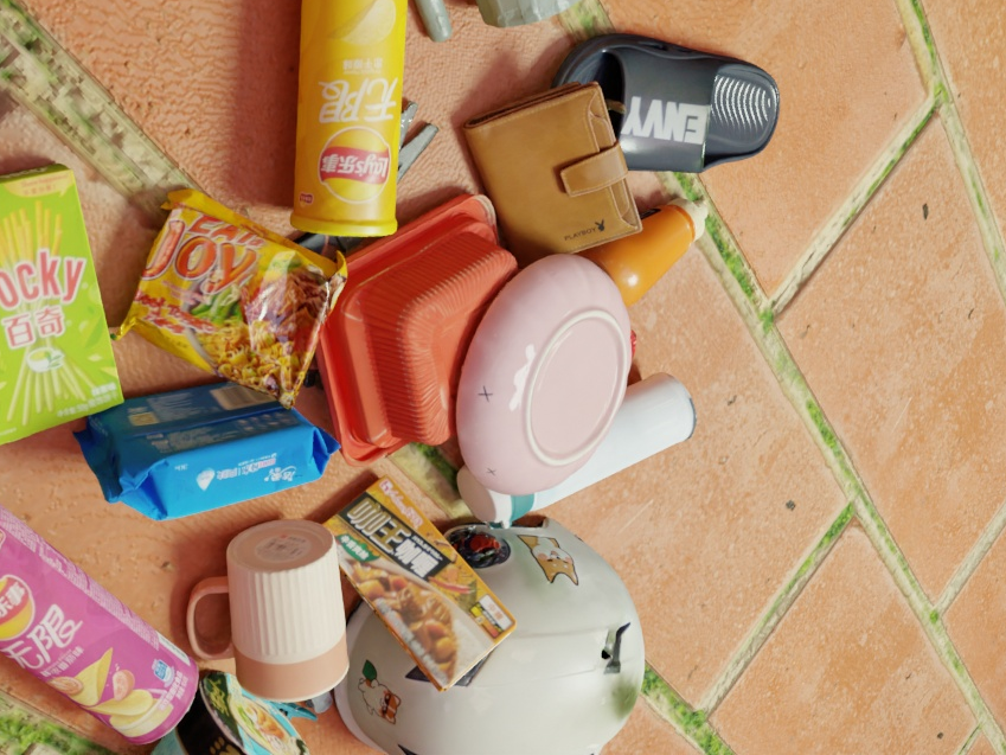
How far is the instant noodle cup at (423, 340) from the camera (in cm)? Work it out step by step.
Endpoints: (460, 194), (357, 463)
Actual size: about 21.2 cm
Size in pixels = sqrt((460 - 357)^2 + (463 - 194)^2) = 288 px
Focal length: about 1090 px
Distance = focal length * actual size / size in pixels = 1090 * 21.2 / 288 = 80.2 cm
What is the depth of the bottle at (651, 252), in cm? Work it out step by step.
Endpoints: (613, 282), (703, 203)
Actual size: about 10.1 cm
Size in pixels = sqrt((703 - 613)^2 + (282 - 203)^2) = 120 px
Distance = focal length * actual size / size in pixels = 1090 * 10.1 / 120 = 91.7 cm
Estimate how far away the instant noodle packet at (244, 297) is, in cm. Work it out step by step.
Endpoints: (147, 257), (320, 329)
Actual size: about 12.0 cm
Size in pixels = sqrt((320 - 147)^2 + (329 - 257)^2) = 187 px
Distance = focal length * actual size / size in pixels = 1090 * 12.0 / 187 = 69.9 cm
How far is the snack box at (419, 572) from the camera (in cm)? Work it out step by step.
Endpoints: (348, 503), (479, 663)
Actual size: about 15.7 cm
Size in pixels = sqrt((479 - 348)^2 + (663 - 503)^2) = 207 px
Distance = focal length * actual size / size in pixels = 1090 * 15.7 / 207 = 82.7 cm
